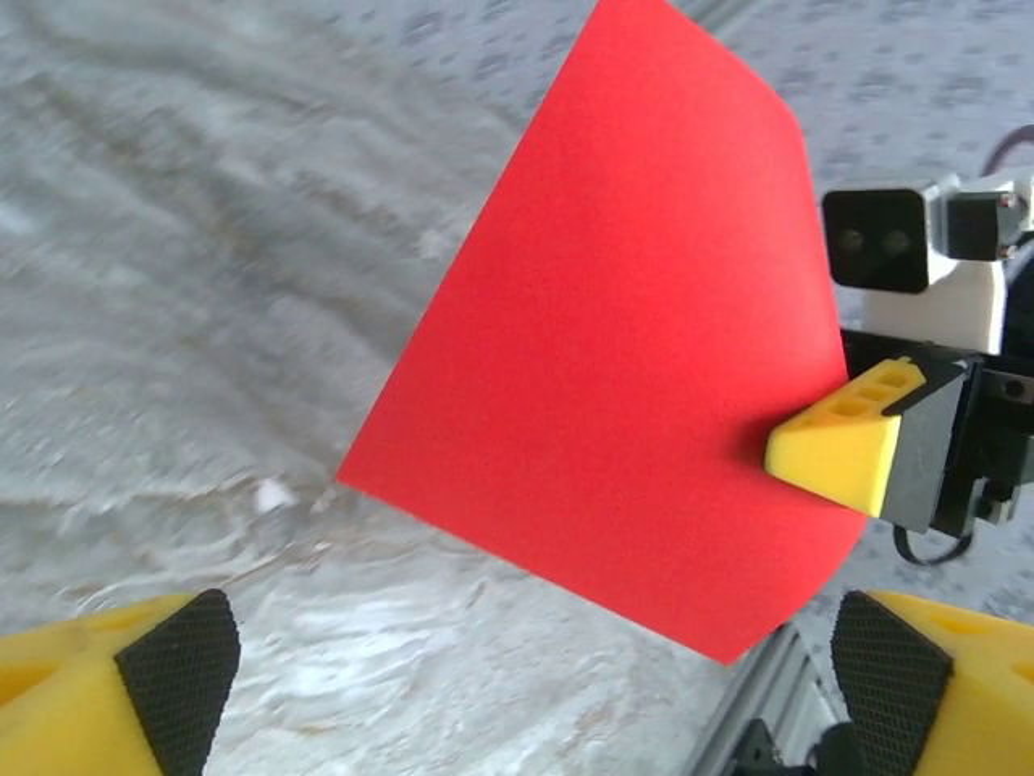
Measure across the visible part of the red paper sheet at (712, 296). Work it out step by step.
Real size ≈ 16.8 cm
Opposite edges: (556, 580), (801, 137)
Size in the image = √((801 − 556)² + (580 − 137)²) = 506 px
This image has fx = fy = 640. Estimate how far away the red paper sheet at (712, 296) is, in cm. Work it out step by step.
Depth = focal length × real size ÷ size in the image = 640 × 16.8 ÷ 506 = 21.2 cm
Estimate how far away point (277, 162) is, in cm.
44.1
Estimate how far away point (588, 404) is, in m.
0.206
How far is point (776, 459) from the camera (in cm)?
20.6
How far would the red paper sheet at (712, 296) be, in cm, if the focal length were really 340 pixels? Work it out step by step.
Depth = focal length × real size ÷ size in the image = 340 × 16.8 ÷ 506 = 11.3 cm
